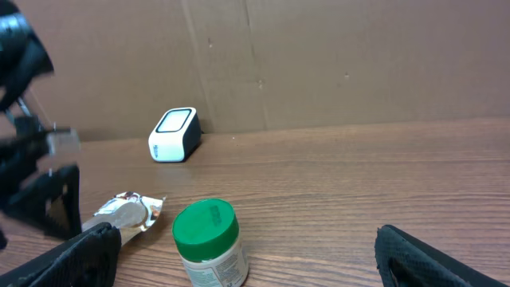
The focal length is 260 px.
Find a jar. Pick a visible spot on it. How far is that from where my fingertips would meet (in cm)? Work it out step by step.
Where the fingertips would meet: pixel (252, 237), depth ≈ 9.5 cm
Jar: pixel (205, 226), depth ≈ 25.7 cm
Forward = object depth - fingertip depth = 25.7 - 9.5 = 16.2 cm
Right of the fingertips ≈ -4.6 cm
Down from the fingertips ≈ 4.8 cm
Total distance = √(forward² + right² + down²) = √(16.2² + (-4.6)² + 4.8²) = 17.5 cm
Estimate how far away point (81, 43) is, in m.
0.69
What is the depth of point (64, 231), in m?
0.26
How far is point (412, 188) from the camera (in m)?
0.37
